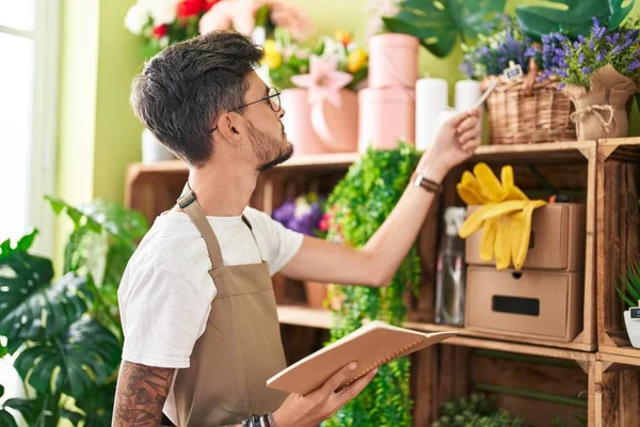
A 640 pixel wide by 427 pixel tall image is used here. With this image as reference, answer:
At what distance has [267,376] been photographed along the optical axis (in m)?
1.64

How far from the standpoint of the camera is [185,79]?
1583 mm

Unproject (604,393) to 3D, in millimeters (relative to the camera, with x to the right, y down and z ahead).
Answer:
(620, 392, 1645)

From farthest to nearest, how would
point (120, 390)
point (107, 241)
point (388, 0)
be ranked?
point (107, 241)
point (388, 0)
point (120, 390)

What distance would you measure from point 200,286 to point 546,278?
2.61 feet

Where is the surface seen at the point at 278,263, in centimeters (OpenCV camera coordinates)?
(-10, 12, 190)

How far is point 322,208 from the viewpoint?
2.36m

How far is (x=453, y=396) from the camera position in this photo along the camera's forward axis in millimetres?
2131

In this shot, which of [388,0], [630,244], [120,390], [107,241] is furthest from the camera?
[107,241]

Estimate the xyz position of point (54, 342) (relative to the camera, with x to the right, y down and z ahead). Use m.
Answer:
(-0.82, 0.40, 2.34)

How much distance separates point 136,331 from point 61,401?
146 centimetres

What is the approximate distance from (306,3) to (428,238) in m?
1.09

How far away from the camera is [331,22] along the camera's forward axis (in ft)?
8.53

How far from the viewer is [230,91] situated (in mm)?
1616

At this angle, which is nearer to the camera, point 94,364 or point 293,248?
point 293,248

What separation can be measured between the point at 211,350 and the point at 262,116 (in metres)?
0.51

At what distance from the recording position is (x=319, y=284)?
2.28 m

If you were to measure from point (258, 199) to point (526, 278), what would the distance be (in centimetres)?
110

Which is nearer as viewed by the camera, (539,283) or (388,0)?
(539,283)

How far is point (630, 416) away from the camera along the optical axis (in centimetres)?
175

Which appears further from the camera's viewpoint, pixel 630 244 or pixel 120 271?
pixel 120 271

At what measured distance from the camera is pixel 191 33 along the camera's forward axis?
2.68 m

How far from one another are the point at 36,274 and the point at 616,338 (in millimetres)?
1697
